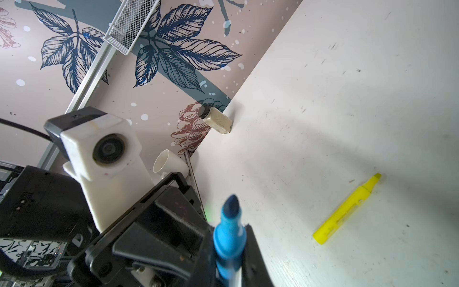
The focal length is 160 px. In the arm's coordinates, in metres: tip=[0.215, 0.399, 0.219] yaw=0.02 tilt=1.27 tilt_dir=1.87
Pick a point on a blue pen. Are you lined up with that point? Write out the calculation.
Blue pen: pixel (230, 235)
Going straight down, the gripper lands at: (332, 260)
Offset right in the picture ≈ 0.021 m, ignoring height (the point only appears left of the landing spot because of the viewpoint)
Offset up in the picture ≈ -0.007 m, ignoring height (the point only appears above the landing spot because of the viewpoint)
Picture right, in the arm's axes = (cos(yaw), sin(yaw)) = (cos(0.02), sin(0.02)) = (1.000, 0.020)
Picture up, in the arm's axes = (-sin(yaw), cos(yaw)) = (-0.020, 1.000)
Move = offset right * picture right + offset up * picture up = 0.021 * (1.000, 0.020) + (-0.007) * (-0.020, 1.000) = (0.021, -0.007) m
Target = tip + move = (0.215, 0.399) + (0.021, -0.007) = (0.236, 0.392) m
Distance to move = sqrt(0.021^2 + (-0.007)^2) = 0.022 m
Lined up (within 0.02 m)? 0.022 >= 0.02, so no
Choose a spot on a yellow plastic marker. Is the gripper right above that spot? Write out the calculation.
Yellow plastic marker: pixel (362, 192)
Going straight down, the gripper lands at: (332, 260)
Offset right in the picture ≈ 0.067 m
Offset up in the picture ≈ 0.063 m
Picture right, in the arm's axes = (cos(yaw), sin(yaw)) = (cos(0.02), sin(0.02)) = (1.000, 0.020)
Picture up, in the arm's axes = (-sin(yaw), cos(yaw)) = (-0.020, 1.000)
Move = offset right * picture right + offset up * picture up = 0.067 * (1.000, 0.020) + 0.063 * (-0.020, 1.000) = (0.066, 0.064) m
Target = tip + move = (0.215, 0.399) + (0.066, 0.064) = (0.281, 0.463) m
Distance to move = sqrt(0.066^2 + 0.064^2) = 0.092 m
Lined up (within 0.02 m)? 0.092 >= 0.02, so no
